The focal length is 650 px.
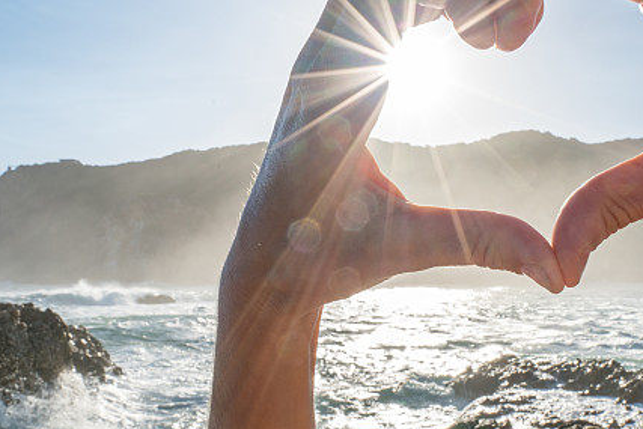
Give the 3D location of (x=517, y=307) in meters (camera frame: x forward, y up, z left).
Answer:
(25.31, -3.77, -7.90)

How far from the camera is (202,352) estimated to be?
16473 mm

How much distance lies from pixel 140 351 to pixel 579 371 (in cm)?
1156

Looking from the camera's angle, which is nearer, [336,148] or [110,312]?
[336,148]

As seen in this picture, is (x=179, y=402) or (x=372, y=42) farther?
(x=179, y=402)

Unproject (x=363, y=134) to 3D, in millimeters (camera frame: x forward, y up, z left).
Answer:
(1149, 138, -76)

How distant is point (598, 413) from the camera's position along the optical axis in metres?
6.65

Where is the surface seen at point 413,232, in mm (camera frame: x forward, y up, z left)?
(1175, -34, -169)

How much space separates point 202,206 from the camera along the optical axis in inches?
3088

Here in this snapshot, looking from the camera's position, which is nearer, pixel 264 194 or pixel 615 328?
pixel 264 194

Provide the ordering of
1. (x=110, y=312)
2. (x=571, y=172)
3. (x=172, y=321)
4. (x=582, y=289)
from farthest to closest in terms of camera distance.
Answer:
(x=571, y=172) → (x=582, y=289) → (x=110, y=312) → (x=172, y=321)

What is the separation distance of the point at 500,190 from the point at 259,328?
79268mm

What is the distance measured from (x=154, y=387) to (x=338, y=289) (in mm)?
11677

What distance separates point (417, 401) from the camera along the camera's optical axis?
29.6 ft

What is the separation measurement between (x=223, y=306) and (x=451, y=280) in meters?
56.4

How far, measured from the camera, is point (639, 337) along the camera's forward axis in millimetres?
15361

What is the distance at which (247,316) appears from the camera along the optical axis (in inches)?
43.8

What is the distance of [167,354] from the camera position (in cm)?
1619

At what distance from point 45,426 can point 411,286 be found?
41.2 meters

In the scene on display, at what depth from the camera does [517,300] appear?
2971 cm

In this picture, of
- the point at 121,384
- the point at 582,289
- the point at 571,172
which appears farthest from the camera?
the point at 571,172

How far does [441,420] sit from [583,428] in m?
3.36

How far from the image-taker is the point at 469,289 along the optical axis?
4318 centimetres
